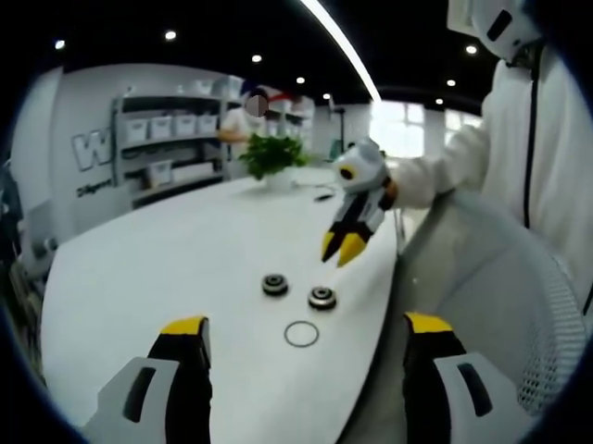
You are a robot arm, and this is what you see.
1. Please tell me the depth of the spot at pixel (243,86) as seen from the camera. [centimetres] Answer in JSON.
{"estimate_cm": 287.6}
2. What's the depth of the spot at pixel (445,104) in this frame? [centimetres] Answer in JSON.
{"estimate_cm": 333.1}
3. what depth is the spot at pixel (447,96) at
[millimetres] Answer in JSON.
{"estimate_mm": 2700}
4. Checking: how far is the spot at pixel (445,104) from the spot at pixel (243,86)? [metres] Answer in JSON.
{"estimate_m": 4.880}
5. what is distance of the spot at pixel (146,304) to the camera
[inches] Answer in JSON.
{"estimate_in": 9.5}
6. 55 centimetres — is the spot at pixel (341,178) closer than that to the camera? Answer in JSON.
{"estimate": true}
